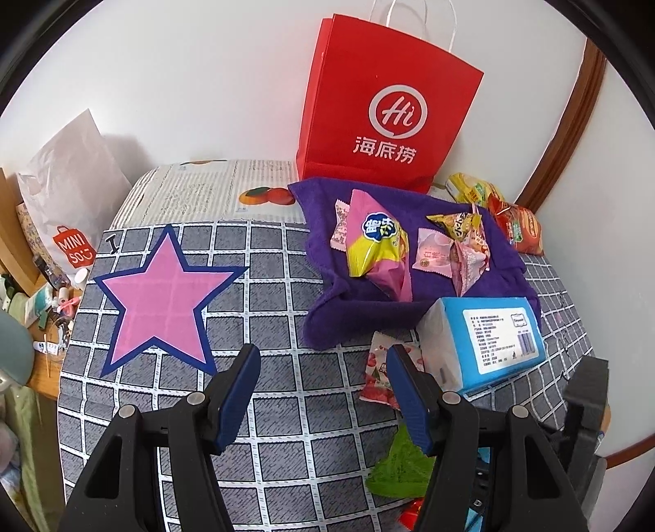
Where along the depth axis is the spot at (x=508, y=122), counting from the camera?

14.7 inches

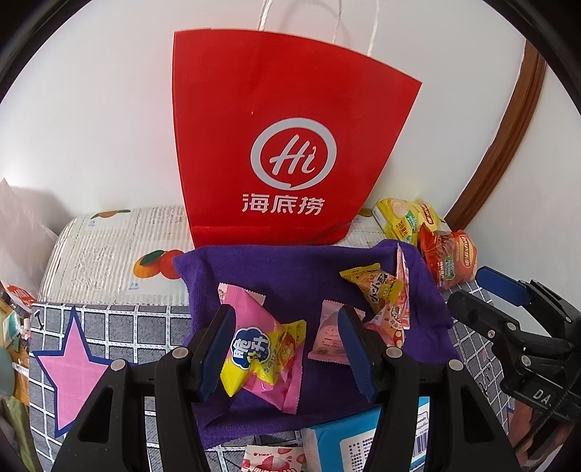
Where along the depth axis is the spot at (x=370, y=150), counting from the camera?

8.1 inches

